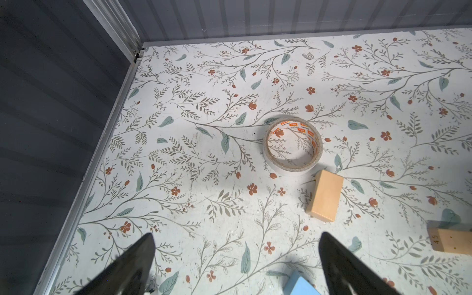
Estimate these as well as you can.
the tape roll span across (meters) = 0.091
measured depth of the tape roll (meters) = 0.287
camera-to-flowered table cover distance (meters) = 0.280
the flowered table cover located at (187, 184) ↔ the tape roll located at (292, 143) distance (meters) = 0.191
